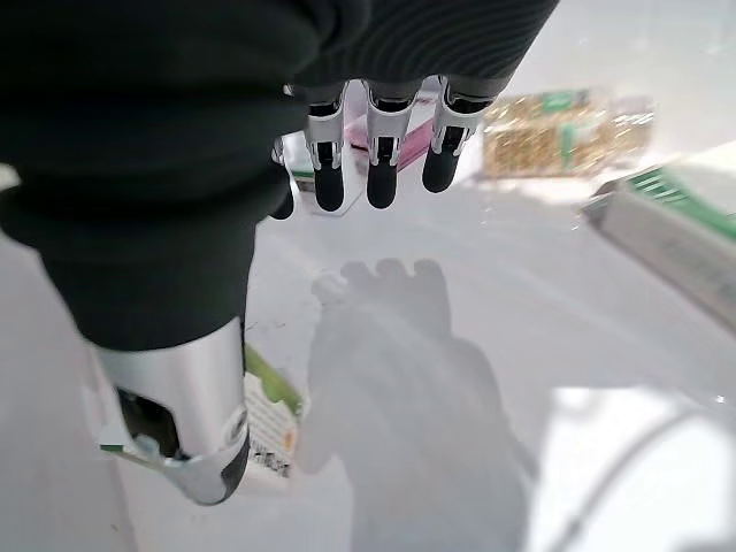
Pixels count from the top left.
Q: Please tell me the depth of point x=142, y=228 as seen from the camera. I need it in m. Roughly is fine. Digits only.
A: 0.05
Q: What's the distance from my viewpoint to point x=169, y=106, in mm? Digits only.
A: 44
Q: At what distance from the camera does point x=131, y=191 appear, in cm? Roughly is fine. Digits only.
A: 5
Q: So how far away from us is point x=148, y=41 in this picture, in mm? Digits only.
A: 40
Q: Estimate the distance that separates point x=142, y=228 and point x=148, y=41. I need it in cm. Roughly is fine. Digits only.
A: 2
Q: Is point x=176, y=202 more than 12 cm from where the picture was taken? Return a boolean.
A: false
